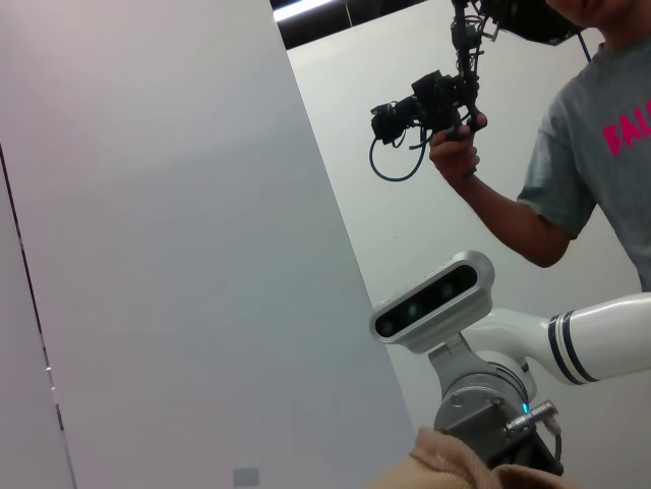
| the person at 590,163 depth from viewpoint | 95 cm |
